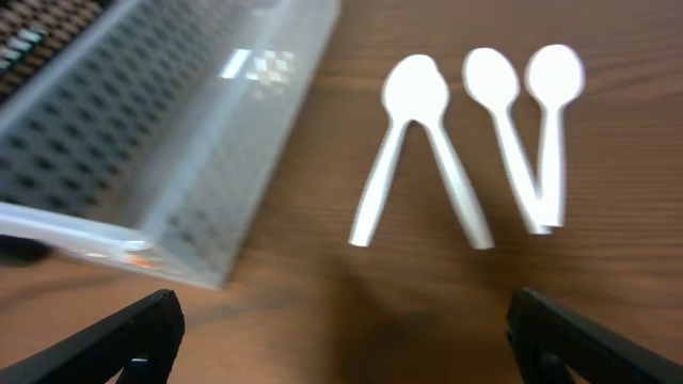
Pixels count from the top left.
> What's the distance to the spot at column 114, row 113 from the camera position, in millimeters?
243
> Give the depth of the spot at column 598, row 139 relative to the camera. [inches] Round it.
10
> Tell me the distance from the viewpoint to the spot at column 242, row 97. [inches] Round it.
8
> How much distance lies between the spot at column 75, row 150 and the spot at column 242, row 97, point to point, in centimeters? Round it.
12
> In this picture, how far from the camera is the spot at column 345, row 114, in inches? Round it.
11
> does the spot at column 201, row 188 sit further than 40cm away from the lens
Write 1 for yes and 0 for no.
0
